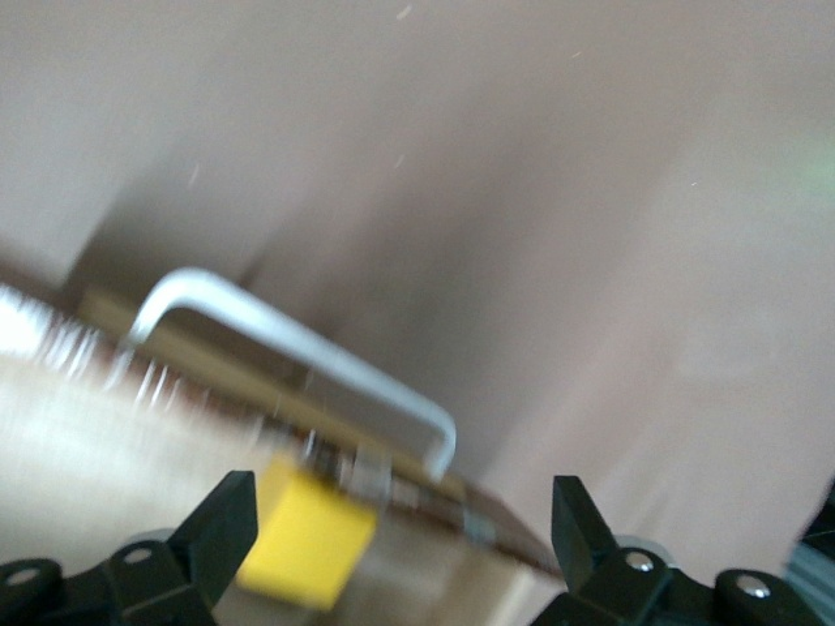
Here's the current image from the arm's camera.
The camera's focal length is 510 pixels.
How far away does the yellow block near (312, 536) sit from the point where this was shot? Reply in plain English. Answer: It's roughly 24.1 cm from the lens.
